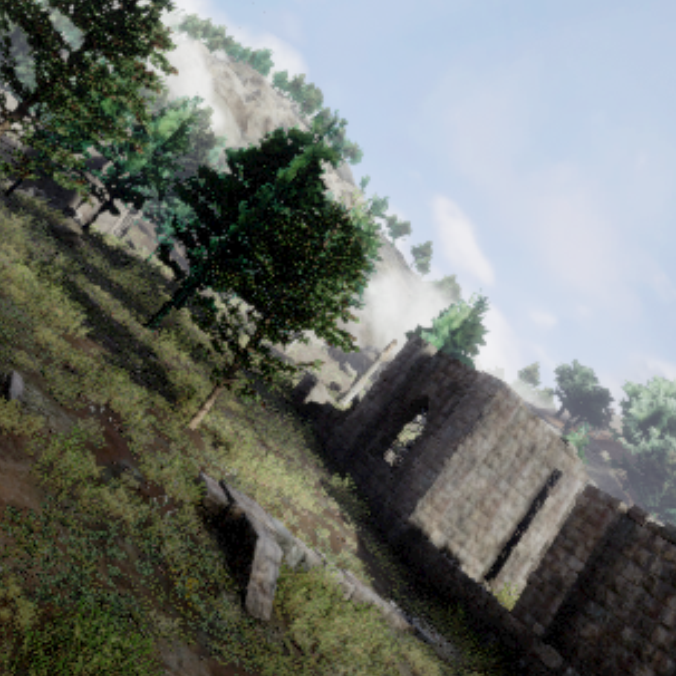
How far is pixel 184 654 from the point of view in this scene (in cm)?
1183

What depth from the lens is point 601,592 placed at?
68.8 ft

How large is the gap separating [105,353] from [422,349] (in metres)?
13.9

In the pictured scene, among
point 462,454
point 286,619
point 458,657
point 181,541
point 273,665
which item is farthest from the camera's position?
point 462,454

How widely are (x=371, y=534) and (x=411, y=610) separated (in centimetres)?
348

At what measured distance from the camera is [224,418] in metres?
23.8

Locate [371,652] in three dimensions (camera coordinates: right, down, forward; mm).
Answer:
(659, 6369, 16457)

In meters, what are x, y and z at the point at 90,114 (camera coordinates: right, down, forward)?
(-8.28, -7.48, 22.62)

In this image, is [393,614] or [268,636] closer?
[268,636]

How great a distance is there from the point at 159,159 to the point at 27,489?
119ft

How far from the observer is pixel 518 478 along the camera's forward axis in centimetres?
2856

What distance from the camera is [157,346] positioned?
2551 cm

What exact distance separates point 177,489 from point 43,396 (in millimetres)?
3410

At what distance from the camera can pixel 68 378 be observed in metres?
16.6

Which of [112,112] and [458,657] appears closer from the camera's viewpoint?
[458,657]

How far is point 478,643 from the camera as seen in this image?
820 inches

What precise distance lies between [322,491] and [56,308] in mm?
10471

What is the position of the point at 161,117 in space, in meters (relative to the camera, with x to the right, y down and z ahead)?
(-11.84, -14.88, 45.54)

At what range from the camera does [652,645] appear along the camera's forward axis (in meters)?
19.3

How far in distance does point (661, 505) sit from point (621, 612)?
58.0 m

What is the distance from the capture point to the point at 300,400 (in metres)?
34.2

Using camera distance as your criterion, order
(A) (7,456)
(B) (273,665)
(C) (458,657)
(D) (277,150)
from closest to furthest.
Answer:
(A) (7,456), (B) (273,665), (C) (458,657), (D) (277,150)

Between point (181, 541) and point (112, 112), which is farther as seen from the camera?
point (112, 112)
